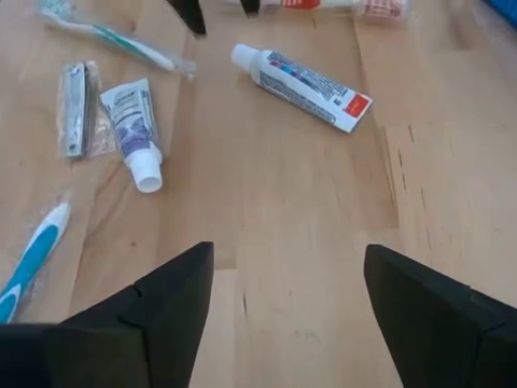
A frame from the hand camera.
How far away from the fingertips is the toothbrush at (46, 236)?
Options: 17 centimeters | 10 centimeters
17 centimeters
Specify the displacement of the fingertips to the white red-marked toothpaste tube at (326, 98), resolved along the gripper's left-right, up-down and forward-back axes.
Options: left 3 centimeters, then down 3 centimeters, then forward 14 centimeters | right 3 centimeters, then down 3 centimeters, then forward 14 centimeters | left 3 centimeters, then up 3 centimeters, then forward 14 centimeters | right 3 centimeters, then up 3 centimeters, then forward 14 centimeters
right 3 centimeters, then up 3 centimeters, then forward 14 centimeters
